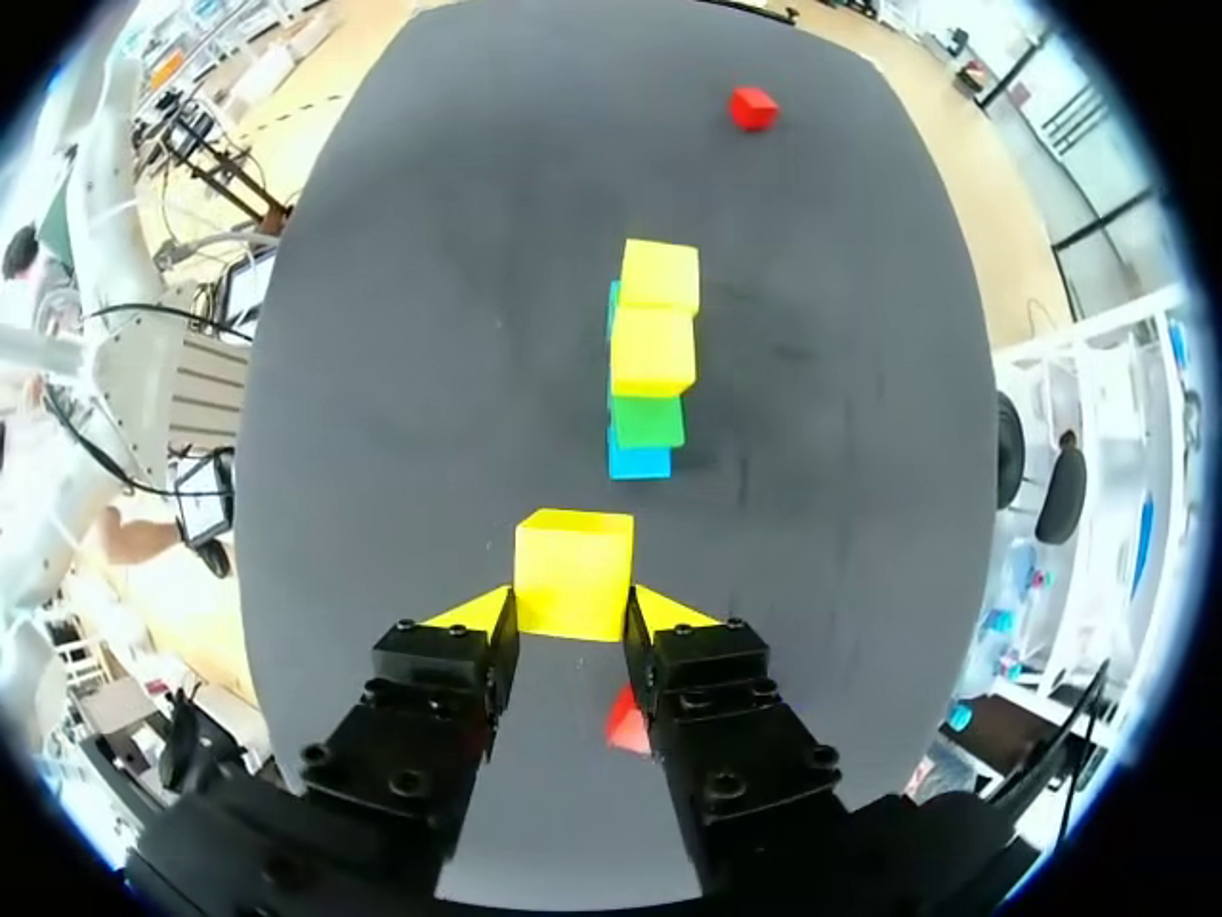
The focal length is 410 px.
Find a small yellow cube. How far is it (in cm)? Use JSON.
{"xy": [652, 339], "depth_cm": 14.9}
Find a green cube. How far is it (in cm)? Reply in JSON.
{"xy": [646, 421], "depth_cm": 17.7}
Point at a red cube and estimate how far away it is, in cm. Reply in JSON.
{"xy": [753, 119], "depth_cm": 23.6}
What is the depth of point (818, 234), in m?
0.24
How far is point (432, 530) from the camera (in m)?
0.23
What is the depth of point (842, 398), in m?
0.24
